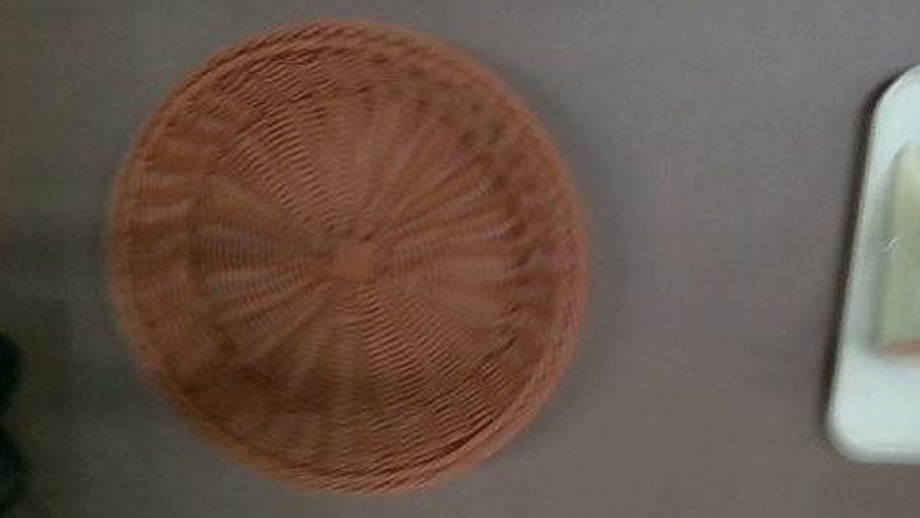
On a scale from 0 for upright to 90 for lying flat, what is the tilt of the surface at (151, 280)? 38°
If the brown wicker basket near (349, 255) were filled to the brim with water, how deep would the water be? 45 millimetres
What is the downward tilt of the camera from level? 79°
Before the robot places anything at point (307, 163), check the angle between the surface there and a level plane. 2°
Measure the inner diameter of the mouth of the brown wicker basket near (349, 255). 277 millimetres
